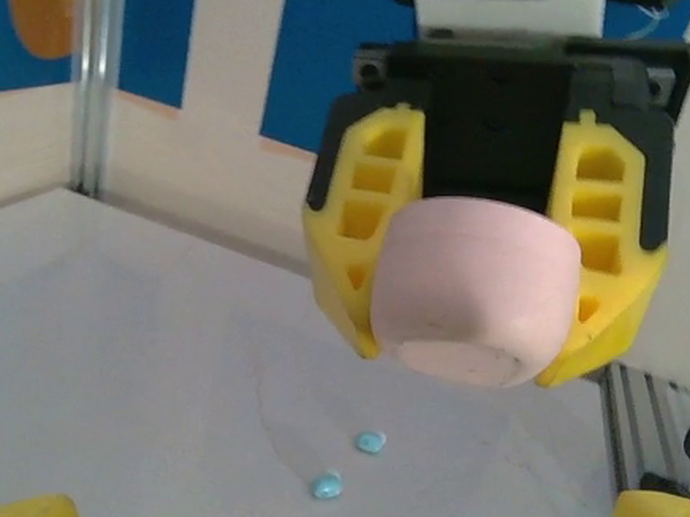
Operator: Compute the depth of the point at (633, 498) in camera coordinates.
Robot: 8.4 cm
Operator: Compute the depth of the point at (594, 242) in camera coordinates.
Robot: 14.2 cm
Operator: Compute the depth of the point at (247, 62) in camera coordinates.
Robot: 76.2 cm
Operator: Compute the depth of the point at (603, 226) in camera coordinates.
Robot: 14.2 cm
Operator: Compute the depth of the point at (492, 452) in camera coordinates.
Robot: 52.8 cm
